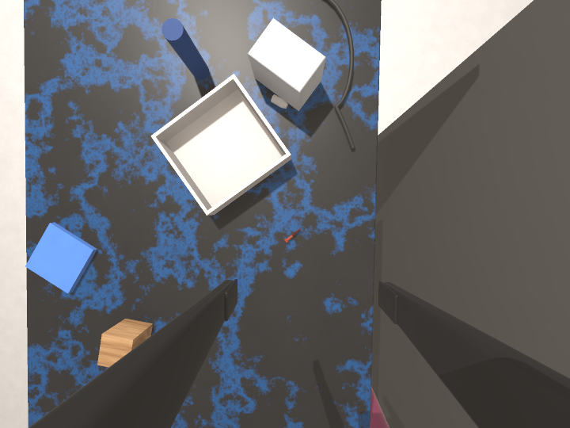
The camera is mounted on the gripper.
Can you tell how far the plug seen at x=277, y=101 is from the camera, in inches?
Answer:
The camera is 12.8in from the plug seen at x=277, y=101.
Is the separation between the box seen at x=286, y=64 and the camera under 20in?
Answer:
Yes
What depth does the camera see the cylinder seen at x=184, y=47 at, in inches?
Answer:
About 10.8in.
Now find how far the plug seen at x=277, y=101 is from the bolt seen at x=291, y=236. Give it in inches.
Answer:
Somewhere around 7.6in.
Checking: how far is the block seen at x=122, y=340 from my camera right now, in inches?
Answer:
The camera is 12.2in from the block seen at x=122, y=340.
